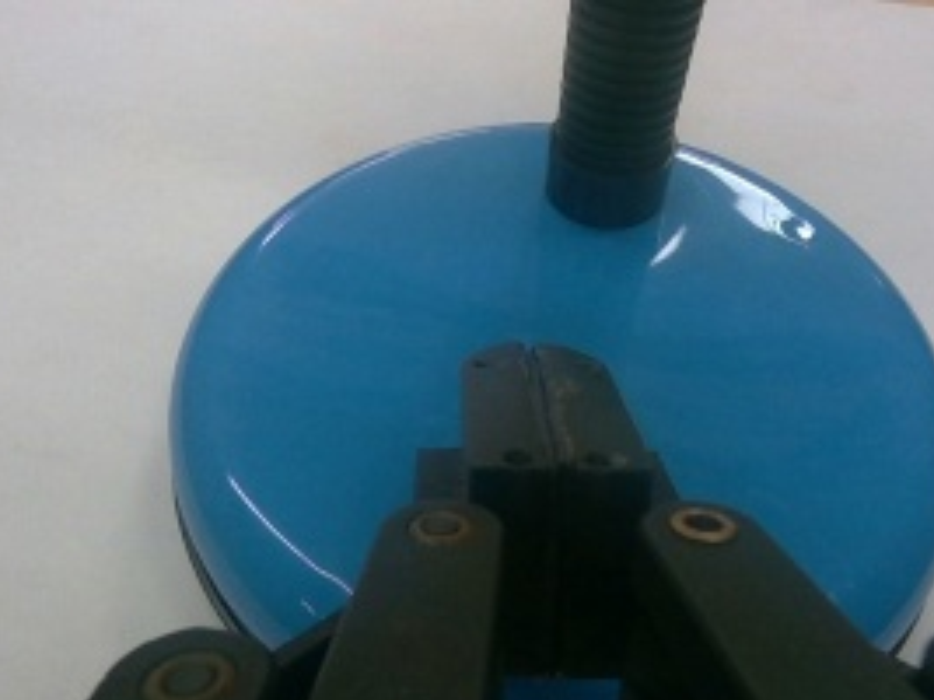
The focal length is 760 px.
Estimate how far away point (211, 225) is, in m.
0.187
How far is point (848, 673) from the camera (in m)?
0.055
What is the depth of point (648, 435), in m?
0.121
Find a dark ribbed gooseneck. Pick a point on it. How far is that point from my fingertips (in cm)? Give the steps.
Where the fingertips would meet: pixel (530, 478), depth ≈ 11.2 cm
Dark ribbed gooseneck: pixel (624, 106), depth ≈ 13.4 cm
Forward = object depth − fingertip depth = 13.4 − 11.2 = 2.2 cm
Right of the fingertips ≈ 1.9 cm
Down from the fingertips ≈ -6.4 cm
Straight-line distance = √(forward² + right² + down²) = √(2.2² + 1.9² + (-6.4)²) = 7.0 cm
